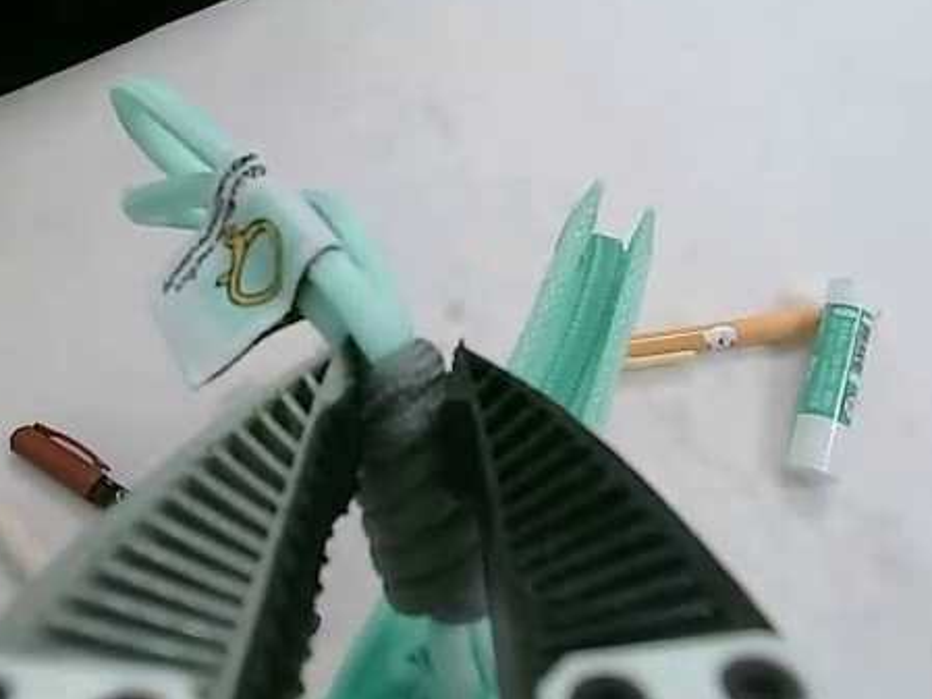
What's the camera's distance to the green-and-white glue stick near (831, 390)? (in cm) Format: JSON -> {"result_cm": 38}
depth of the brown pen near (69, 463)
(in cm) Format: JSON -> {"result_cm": 39}
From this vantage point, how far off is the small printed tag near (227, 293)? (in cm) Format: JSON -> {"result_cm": 15}
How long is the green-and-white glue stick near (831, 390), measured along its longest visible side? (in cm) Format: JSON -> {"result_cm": 8}
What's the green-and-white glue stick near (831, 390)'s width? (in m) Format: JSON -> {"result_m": 0.02}
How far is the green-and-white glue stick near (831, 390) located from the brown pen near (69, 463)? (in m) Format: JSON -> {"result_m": 0.31}
